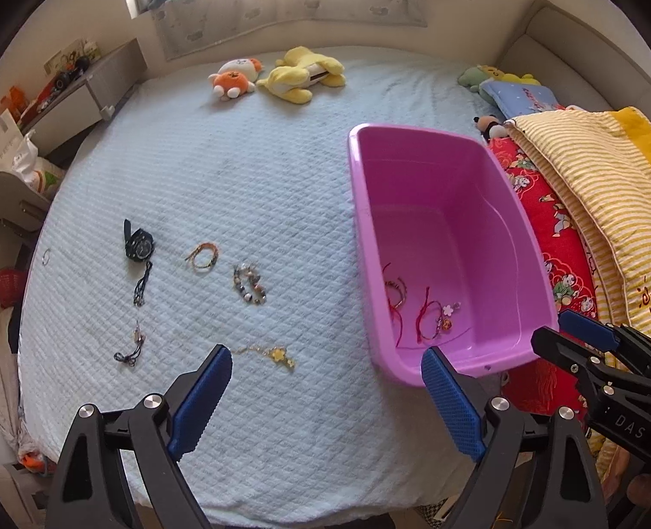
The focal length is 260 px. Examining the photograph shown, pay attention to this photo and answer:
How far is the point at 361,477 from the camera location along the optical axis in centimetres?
30.8

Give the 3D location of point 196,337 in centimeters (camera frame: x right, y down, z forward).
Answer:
(-21.8, 12.2, 39.5)

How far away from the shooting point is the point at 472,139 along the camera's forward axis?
1.176 ft

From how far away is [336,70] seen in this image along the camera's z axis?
25.61 inches

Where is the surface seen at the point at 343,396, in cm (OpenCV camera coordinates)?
(2.7, 20.2, 36.6)

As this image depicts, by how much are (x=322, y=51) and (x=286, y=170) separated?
75.6cm

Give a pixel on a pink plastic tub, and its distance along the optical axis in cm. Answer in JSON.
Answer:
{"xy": [438, 186], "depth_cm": 45.6}

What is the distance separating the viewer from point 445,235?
19.31 inches

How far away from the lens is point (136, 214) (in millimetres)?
494

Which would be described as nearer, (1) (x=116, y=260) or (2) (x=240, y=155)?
(1) (x=116, y=260)

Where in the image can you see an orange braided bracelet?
(203, 257)

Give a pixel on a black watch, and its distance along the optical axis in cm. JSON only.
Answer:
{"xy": [137, 245], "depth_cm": 42.1}

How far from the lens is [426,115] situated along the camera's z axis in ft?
2.155

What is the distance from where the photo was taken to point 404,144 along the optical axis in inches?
14.88

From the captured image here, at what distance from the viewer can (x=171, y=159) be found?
561 mm

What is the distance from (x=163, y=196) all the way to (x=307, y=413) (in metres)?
0.541

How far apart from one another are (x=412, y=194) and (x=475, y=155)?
0.149m

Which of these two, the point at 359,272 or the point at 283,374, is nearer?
the point at 283,374

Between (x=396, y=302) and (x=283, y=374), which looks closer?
(x=283, y=374)

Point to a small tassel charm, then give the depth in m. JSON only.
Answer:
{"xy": [140, 341], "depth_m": 0.383}

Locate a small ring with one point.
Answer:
[46, 257]

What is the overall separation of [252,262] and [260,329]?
0.121m

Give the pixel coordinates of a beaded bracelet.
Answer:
(249, 284)
